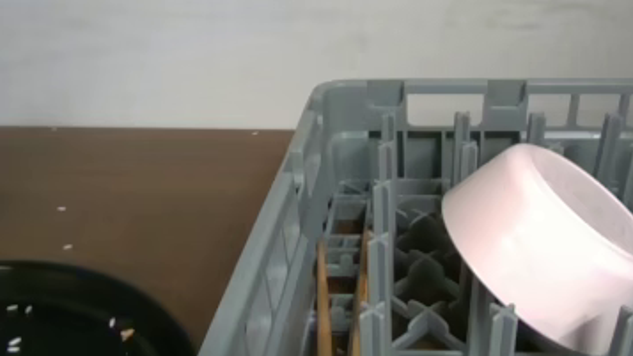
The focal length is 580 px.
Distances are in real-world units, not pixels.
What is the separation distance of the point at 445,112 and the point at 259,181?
0.600 feet

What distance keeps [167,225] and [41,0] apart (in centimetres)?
31.2

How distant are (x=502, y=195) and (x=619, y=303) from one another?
0.240 ft

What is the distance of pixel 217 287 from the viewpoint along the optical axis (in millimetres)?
409

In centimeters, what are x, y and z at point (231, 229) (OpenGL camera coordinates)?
(-6.7, -4.2, -47.7)

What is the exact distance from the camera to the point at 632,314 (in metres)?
0.217

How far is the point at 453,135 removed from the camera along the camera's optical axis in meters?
0.479

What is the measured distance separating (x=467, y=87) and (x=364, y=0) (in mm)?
175

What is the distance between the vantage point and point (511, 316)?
22.1 centimetres

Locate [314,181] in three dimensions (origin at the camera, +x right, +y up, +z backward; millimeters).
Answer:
(0, -3, -398)

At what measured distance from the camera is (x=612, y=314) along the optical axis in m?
0.248

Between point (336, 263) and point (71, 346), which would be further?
point (336, 263)

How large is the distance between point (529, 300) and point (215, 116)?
478 mm

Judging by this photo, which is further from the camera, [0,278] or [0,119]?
[0,119]

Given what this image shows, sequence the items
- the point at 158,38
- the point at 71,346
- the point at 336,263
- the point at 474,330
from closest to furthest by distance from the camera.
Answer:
the point at 474,330, the point at 71,346, the point at 336,263, the point at 158,38

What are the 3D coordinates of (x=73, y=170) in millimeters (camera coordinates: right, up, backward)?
(-236, 6, -597)

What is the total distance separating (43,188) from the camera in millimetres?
565

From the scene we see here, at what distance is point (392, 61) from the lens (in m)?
0.599

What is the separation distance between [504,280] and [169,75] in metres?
0.491

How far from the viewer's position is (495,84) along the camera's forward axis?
0.451 m

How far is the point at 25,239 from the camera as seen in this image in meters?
0.486

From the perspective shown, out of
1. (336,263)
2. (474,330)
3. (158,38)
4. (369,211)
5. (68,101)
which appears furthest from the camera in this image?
(68,101)

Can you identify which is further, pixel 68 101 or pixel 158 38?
pixel 68 101
